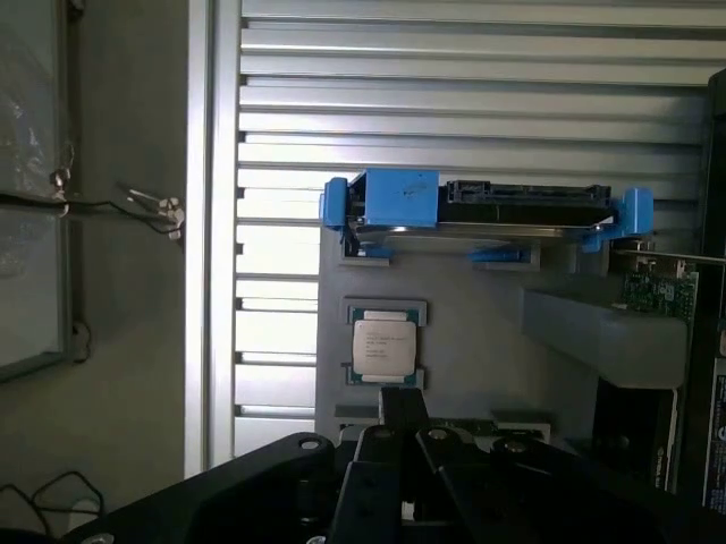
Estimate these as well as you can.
(1) Check whether the distance from the camera to the cpu at x=385, y=346 exceeds 43 centimeters. (Y/N)
Solution: N
(2) Tell me the distance between the camera and the blue-railed hard drive at x=488, y=210. (in cm)
Solution: 16.3
(3) Distance from the blue-railed hard drive at x=488, y=210 to the cpu at x=385, y=346? (in cm)
Solution: 15.9
(4) Order the spot at pixel x=607, y=135 and the spot at pixel x=158, y=438 by distance to the camera: which is closest?
Solution: spot at pixel x=607, y=135
(5) Estimate depth: the spot at pixel x=162, y=164. (in cm)
Solution: 111.1
(6) From where this photo was taken, how far away is the spot at pixel x=517, y=41? (in cm)
Solution: 30.9
(7) Find the distance between the spot at pixel x=465, y=363 and the camera. (in cm)
Solution: 31.4
